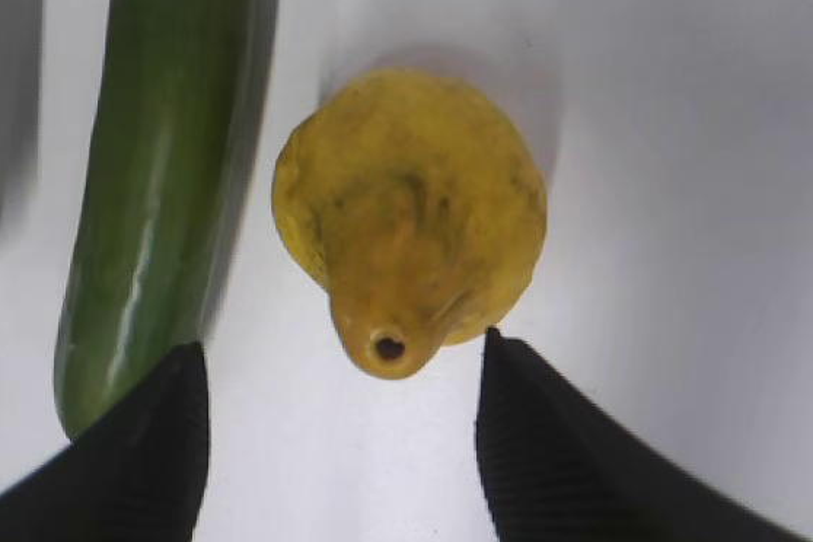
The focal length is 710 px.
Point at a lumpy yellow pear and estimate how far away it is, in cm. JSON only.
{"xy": [410, 201], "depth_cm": 15.5}
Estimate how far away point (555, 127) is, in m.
0.209
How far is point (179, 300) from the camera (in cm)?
20.9
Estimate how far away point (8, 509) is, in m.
0.073
